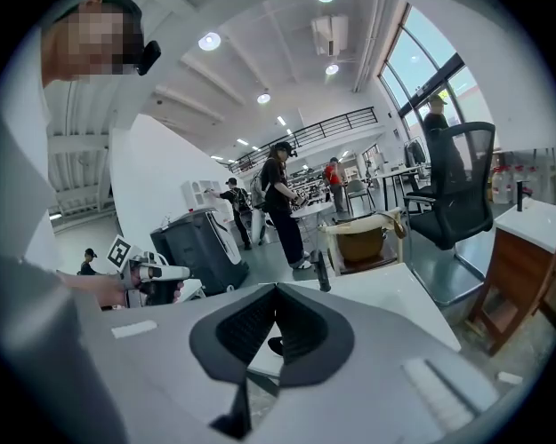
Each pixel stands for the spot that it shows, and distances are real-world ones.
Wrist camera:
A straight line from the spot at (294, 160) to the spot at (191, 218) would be 17.7 feet long.
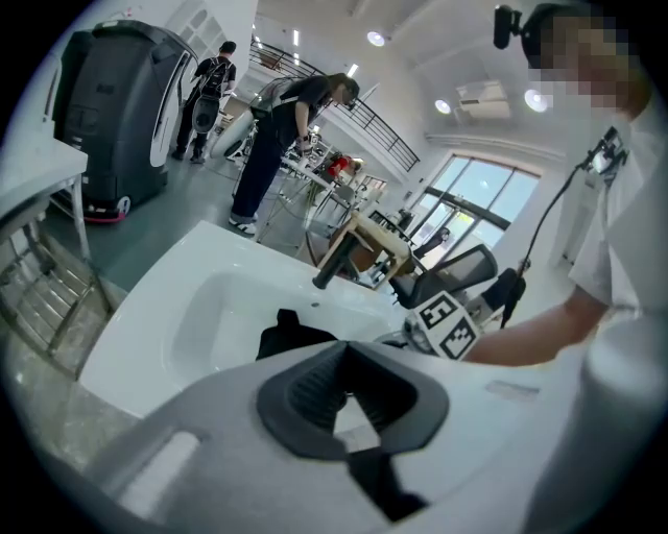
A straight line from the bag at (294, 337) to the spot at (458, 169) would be 21.7 feet long.
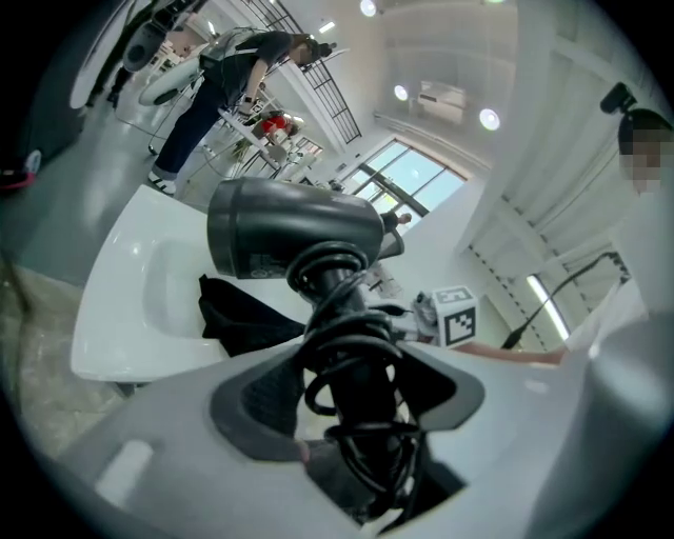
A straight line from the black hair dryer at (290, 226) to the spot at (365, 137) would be 24.4 feet long.
